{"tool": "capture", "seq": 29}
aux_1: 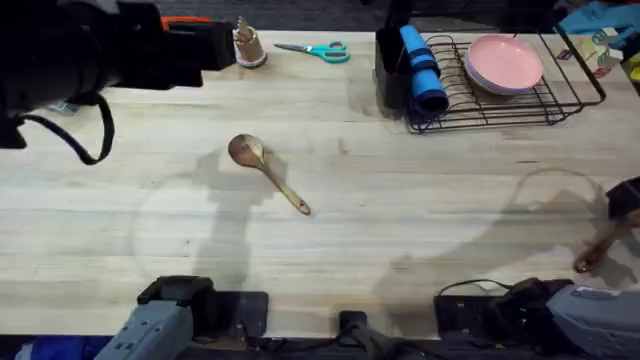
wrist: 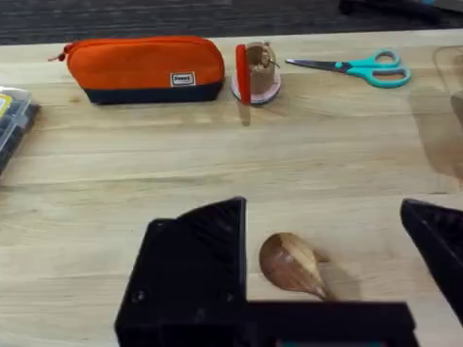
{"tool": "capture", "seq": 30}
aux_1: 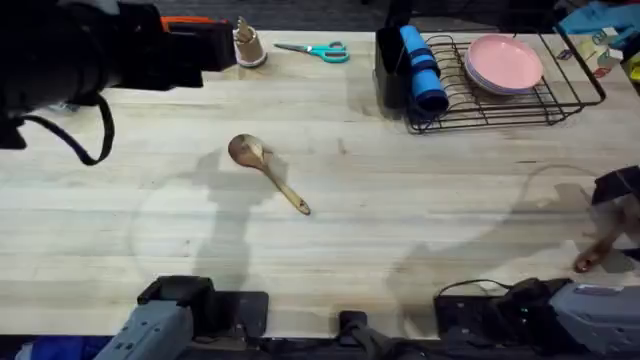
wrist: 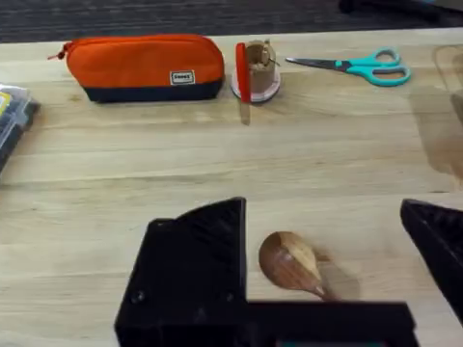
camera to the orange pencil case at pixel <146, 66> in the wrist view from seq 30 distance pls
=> approx. 517 mm
